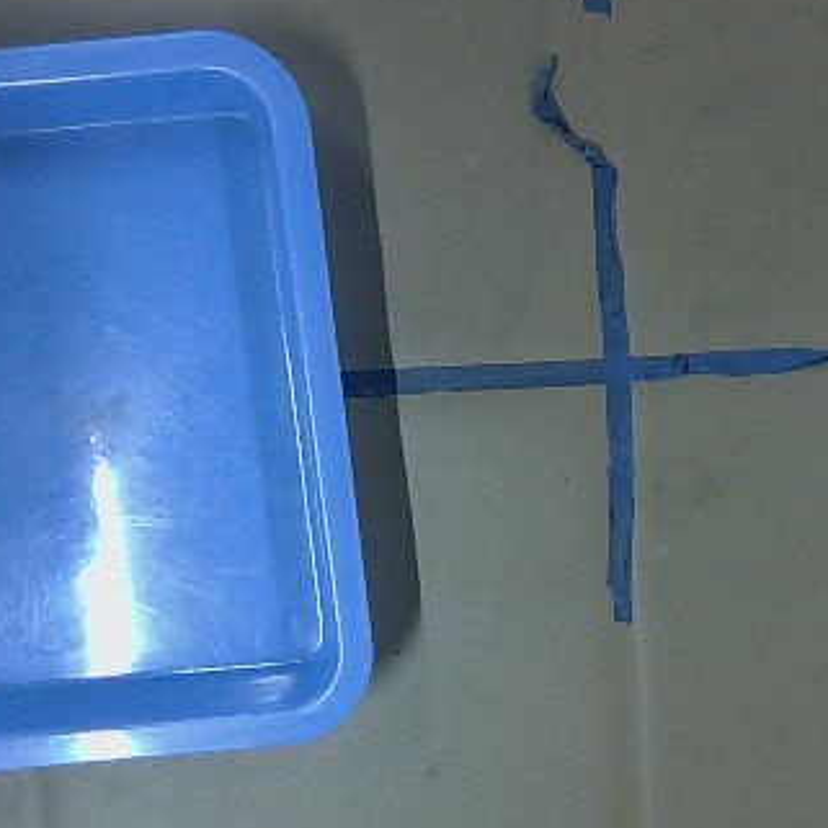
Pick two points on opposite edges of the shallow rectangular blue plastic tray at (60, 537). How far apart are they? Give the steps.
True size ≈ 26.2 cm
Edges: (6, 52), (69, 758)
Apparent size = √((69 − 6)² + (758 − 52)²) = 709 px
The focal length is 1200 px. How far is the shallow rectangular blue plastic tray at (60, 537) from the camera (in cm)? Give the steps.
Distance from the camera = focal length × true size ÷ apparent size = 1200 × 26.2 ÷ 709 = 44.3 cm
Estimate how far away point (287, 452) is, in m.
0.47
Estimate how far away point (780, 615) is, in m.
0.48
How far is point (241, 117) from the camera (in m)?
0.45
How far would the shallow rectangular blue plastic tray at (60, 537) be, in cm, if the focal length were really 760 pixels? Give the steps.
Distance from the camera = focal length × true size ÷ apparent size = 760 × 26.2 ÷ 709 = 28.1 cm
